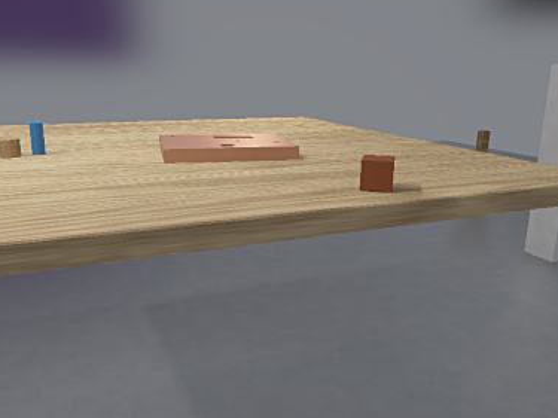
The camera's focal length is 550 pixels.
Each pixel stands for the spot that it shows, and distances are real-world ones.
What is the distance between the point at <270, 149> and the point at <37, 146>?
~38 cm
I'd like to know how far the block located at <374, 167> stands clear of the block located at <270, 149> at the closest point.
~20 cm
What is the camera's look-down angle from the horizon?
~15°
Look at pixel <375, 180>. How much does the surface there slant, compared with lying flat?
~90°
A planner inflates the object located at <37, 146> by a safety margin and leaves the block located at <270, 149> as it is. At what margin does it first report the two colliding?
~19 cm
